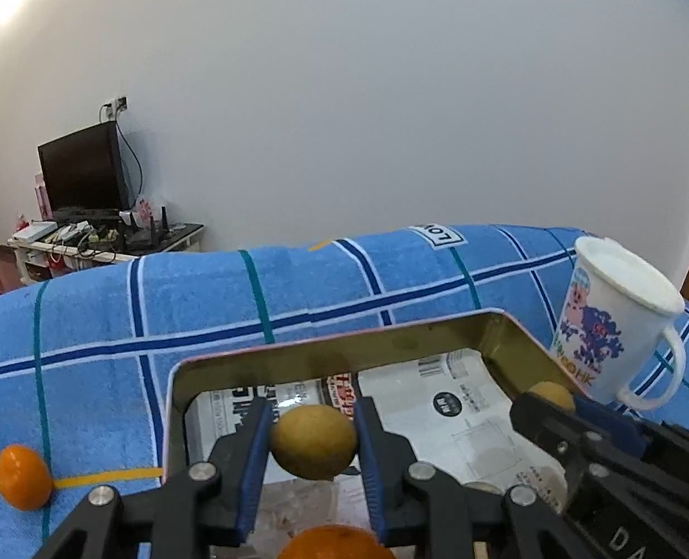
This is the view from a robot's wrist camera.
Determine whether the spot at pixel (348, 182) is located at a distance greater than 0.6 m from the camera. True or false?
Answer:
true
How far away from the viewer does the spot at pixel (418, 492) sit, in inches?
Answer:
2.6 in, roughly.
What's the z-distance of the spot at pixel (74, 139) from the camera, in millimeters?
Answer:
Approximately 1188 mm.
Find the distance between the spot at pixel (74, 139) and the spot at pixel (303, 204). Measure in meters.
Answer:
Looks like 1.246 m.
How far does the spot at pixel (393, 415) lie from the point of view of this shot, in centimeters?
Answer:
It's about 18.1 cm away.
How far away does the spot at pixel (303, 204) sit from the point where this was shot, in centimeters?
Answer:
The camera is 124.4 cm from the spot at pixel (303, 204).
